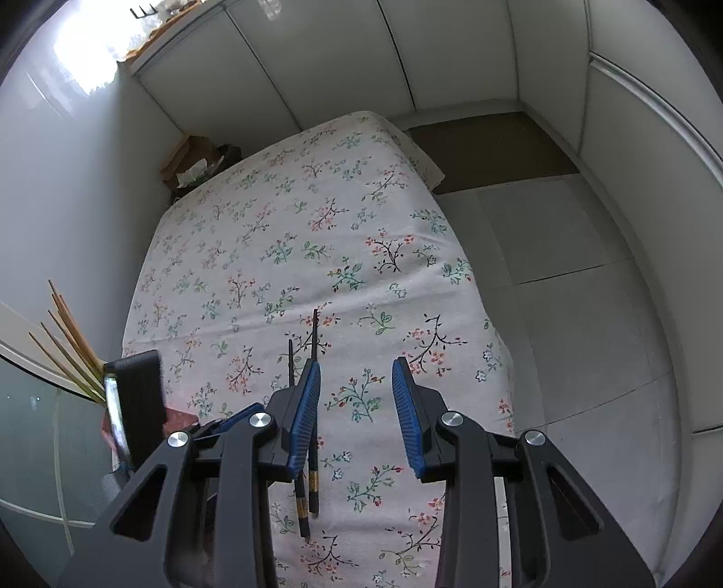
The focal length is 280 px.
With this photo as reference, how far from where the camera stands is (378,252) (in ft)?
0.947

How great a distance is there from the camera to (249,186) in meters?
0.451

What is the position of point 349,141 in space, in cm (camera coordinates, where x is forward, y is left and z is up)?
(40.3, 1.2, 25.8)

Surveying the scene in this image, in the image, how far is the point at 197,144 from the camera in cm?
67.6

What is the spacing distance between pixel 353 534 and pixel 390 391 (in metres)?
0.133

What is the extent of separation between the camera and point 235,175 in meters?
0.489

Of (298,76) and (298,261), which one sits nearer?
(298,261)

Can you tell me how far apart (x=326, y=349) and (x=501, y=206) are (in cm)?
61.0

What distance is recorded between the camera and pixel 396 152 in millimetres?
370

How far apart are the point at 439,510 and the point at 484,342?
0.462ft

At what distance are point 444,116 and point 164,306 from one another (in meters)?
1.009

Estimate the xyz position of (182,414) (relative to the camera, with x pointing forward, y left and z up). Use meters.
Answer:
(0.257, 0.202, -0.133)

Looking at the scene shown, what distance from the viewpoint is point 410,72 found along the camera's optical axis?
648 mm

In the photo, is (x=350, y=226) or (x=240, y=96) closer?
(x=350, y=226)

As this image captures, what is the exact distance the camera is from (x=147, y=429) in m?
0.102

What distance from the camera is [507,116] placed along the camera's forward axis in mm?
759
